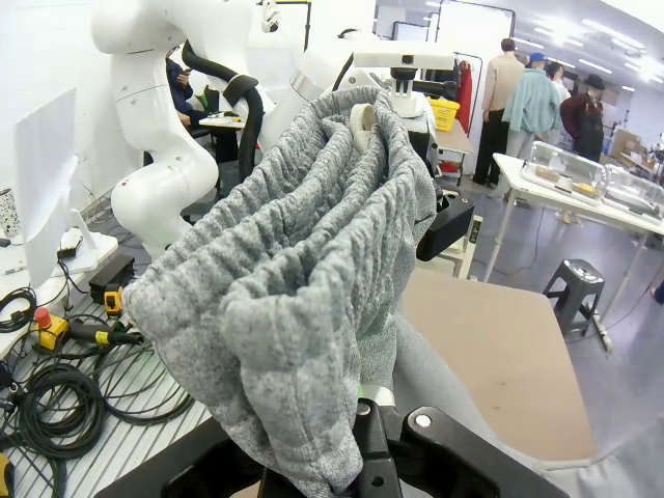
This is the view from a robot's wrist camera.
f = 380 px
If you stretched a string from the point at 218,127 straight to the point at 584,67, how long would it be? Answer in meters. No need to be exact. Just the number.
5.3

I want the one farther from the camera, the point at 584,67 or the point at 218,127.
point at 584,67

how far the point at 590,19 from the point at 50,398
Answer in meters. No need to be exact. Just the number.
6.6

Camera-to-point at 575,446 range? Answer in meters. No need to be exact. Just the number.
0.5

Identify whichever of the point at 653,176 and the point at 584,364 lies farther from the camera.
point at 653,176

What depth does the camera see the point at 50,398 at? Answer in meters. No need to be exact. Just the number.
0.6

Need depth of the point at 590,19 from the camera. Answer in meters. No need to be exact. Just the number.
3.7

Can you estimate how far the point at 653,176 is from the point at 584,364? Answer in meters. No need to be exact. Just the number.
4.1

